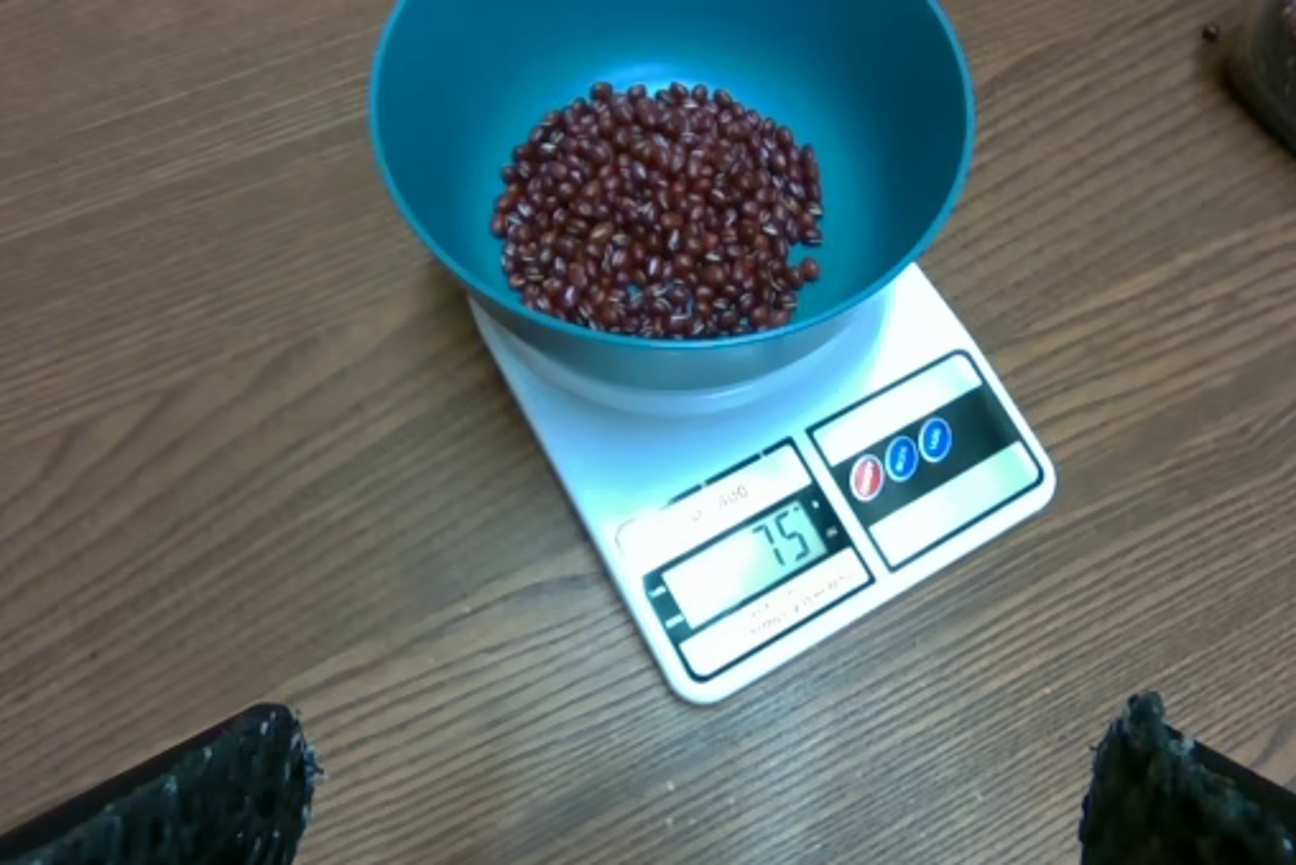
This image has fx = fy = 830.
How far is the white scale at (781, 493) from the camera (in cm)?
29.6
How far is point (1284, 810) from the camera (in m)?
0.070
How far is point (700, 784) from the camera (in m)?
0.259
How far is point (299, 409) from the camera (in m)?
0.296
